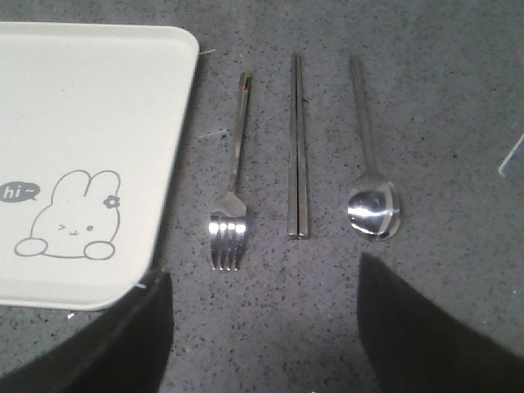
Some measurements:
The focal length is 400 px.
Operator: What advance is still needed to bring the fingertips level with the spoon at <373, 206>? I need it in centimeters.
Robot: approx. 16.3 cm
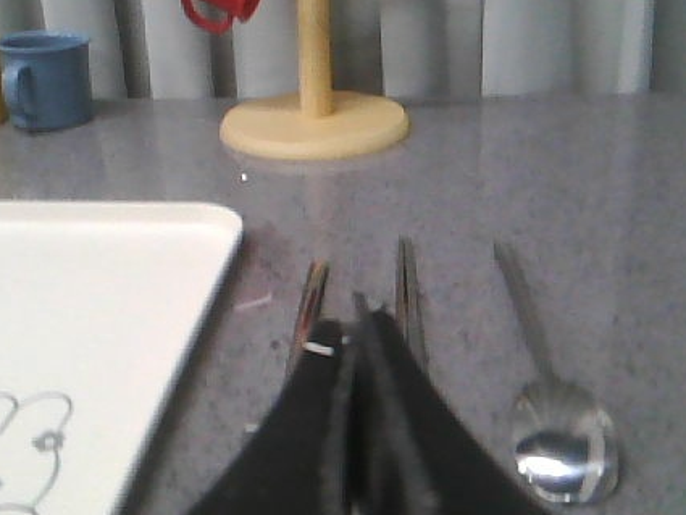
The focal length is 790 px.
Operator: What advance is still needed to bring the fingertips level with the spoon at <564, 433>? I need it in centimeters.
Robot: approx. 13.7 cm
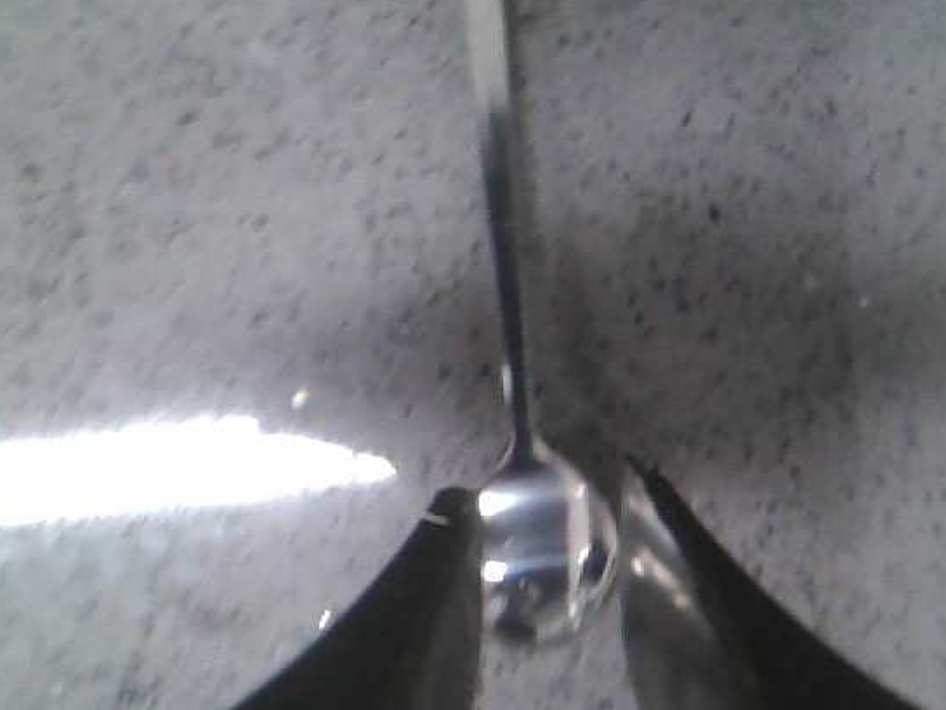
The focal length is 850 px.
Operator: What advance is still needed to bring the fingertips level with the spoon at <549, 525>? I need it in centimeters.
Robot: approx. 5.8 cm
